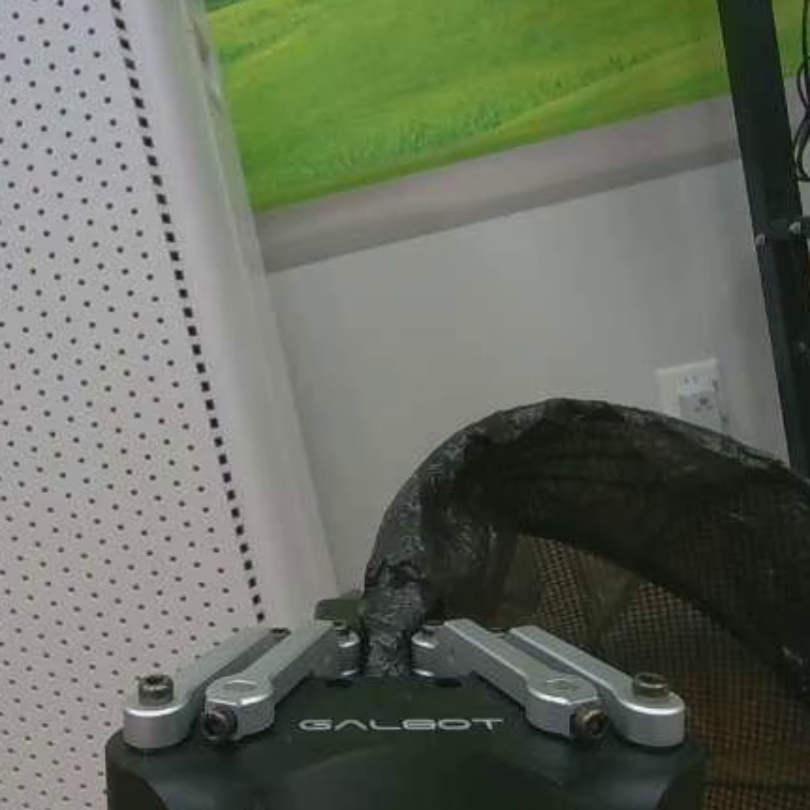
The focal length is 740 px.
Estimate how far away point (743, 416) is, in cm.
103.1
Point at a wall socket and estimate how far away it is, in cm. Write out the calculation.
Pixel: (688, 389)
Endpoints: (659, 403), (721, 394)
Span in pixels = sqrt((721 - 659)^2 + (403 - 394)^2) = 63 px
Real span: about 8.1 cm
Depth = focal length * real span / span in pixels = 740 * 8.1 / 63 = 95.1 cm
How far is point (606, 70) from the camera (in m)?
0.987
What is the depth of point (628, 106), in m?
0.990
